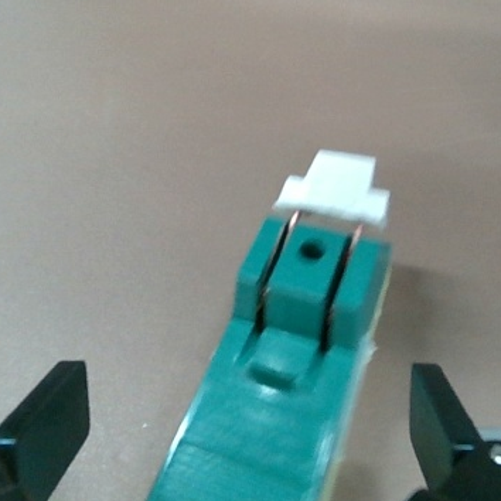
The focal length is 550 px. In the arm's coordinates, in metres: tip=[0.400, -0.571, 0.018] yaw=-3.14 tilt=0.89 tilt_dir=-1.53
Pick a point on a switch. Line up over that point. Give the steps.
Switch: pixel (279, 408)
Where the gripper would land: (248, 394)
Error right in the picture ~ 0.010 m
Error up in the picture ~ -0.006 m
Picture right, in the arm's axes = (cos(yaw), sin(yaw)) = (cos(-3.14), sin(-3.14)) = (-1.000, -0.002)
Picture up, in the arm's axes = (-sin(yaw), cos(yaw)) = (0.002, -1.000)
Move = error right * picture right + error up * picture up = 0.010 * (-1.000, -0.002) + (-0.006) * (0.002, -1.000) = (-0.010, 0.006) m
New position = tip + move = (0.400, -0.571) + (-0.010, 0.006) = (0.390, -0.565) m
Distance to move = sqrt((-0.010)**2 + 0.006**2) = 0.012 m
Lined up before the move (within 0.02 m)? 0.012 < 0.02, so yes
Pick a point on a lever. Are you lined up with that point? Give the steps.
Lever: pixel (333, 188)
Where the gripper would land: (248, 394)
Error right in the picture ~ 0.031 m
Error up in the picture ~ 0.070 m
Picture right, in the arm's axes = (cos(yaw), sin(yaw)) = (cos(-3.14), sin(-3.14)) = (-1.000, -0.002)
Picture up, in the arm's axes = (-sin(yaw), cos(yaw)) = (0.002, -1.000)
Move = error right * picture right + error up * picture up = 0.031 * (-1.000, -0.002) + 0.070 * (0.002, -1.000) = (-0.031, -0.070) m
New position = tip + move = (0.400, -0.571) + (-0.031, -0.070) = (0.369, -0.641) m
Distance to move = sqrt((-0.031)**2 + (-0.070)**2) = 0.077 m
Lined up (within 0.02 m)? 0.077 >= 0.02, so no
